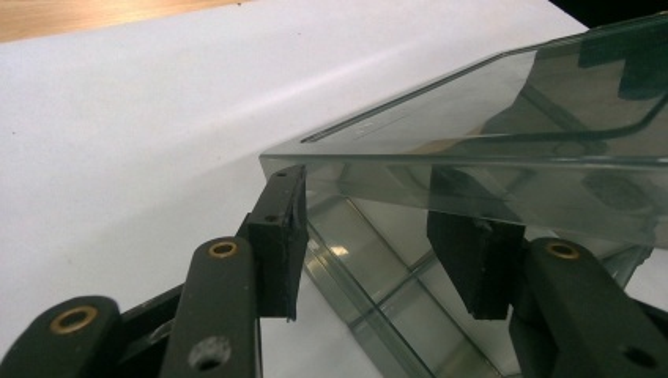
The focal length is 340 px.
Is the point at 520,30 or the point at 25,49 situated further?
the point at 520,30

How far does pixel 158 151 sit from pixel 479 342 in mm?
192

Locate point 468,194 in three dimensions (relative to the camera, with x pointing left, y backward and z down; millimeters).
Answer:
(-30, -75, 1)

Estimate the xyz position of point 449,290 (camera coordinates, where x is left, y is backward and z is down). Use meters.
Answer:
(-0.060, -0.177, 0.053)

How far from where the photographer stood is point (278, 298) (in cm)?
7.8

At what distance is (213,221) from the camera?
0.171 metres

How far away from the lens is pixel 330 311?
160 mm

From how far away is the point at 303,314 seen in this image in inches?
6.14

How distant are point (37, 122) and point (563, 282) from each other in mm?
236

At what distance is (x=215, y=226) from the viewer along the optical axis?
0.557 feet

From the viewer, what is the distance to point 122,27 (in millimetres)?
232

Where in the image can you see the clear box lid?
(506, 118)

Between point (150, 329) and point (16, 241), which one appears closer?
point (150, 329)

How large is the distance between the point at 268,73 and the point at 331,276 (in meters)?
0.151

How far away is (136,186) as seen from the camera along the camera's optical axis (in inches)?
6.76

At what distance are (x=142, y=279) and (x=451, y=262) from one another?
130 millimetres

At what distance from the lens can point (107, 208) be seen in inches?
6.38

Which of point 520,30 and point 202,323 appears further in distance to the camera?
point 520,30
